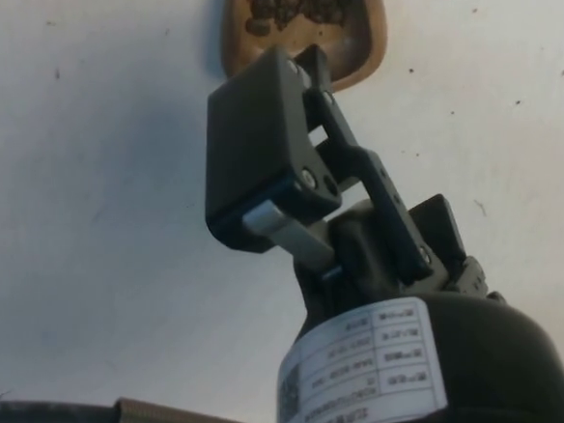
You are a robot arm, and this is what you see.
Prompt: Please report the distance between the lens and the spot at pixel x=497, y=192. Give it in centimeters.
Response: 36.4 centimeters or so.

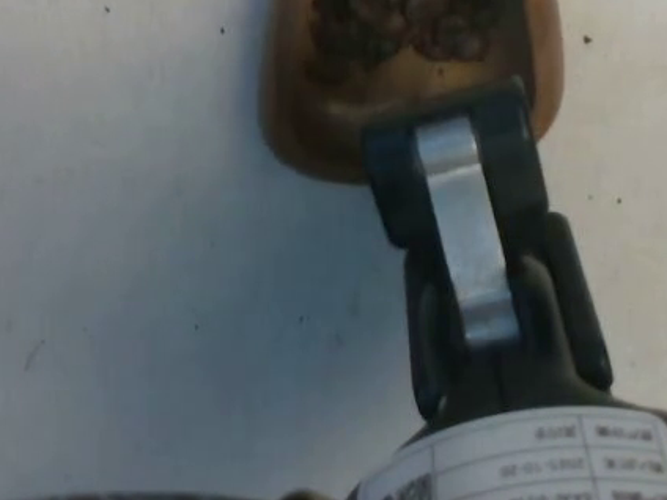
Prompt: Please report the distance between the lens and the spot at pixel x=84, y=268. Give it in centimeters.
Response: 28.2 centimeters or so.

